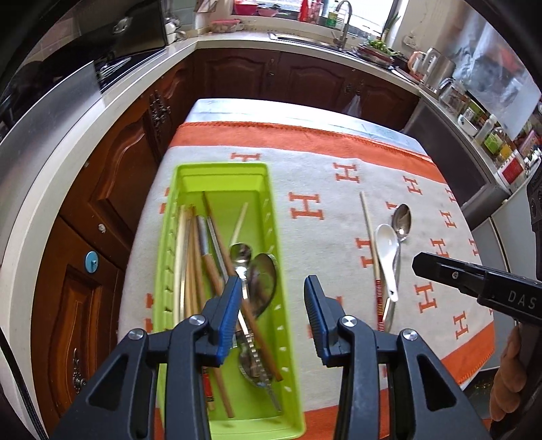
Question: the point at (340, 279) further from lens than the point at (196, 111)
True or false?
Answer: False

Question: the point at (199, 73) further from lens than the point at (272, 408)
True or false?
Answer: True

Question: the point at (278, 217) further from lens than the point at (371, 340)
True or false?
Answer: True

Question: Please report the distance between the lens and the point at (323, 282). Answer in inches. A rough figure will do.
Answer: 9

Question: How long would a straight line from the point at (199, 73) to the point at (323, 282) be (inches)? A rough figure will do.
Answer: 36

